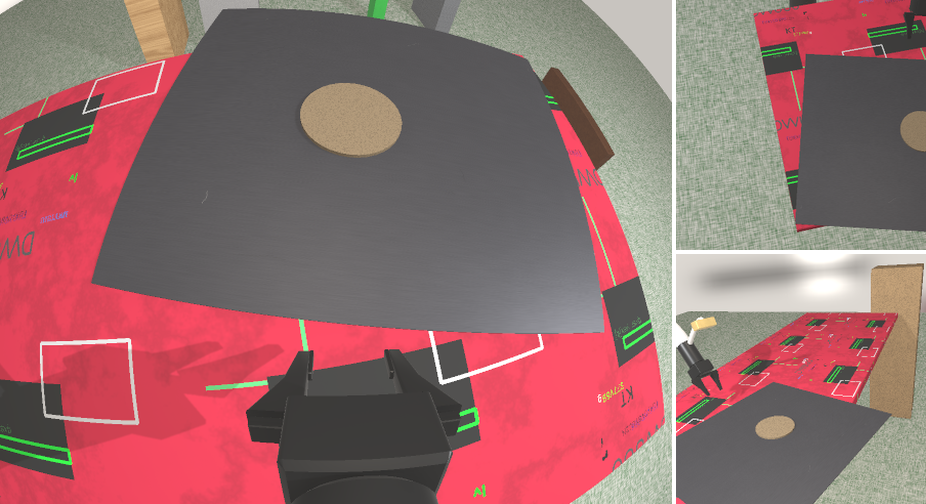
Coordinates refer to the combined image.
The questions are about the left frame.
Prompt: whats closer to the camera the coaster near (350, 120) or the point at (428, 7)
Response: the coaster near (350, 120)

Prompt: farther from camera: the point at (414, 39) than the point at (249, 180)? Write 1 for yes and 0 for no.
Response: 1

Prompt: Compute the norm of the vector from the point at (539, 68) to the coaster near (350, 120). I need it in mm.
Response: 2202 millimetres

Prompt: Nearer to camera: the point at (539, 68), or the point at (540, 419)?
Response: the point at (540, 419)

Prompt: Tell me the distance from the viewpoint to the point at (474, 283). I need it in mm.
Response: 247 millimetres

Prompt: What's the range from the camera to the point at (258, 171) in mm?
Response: 266 millimetres

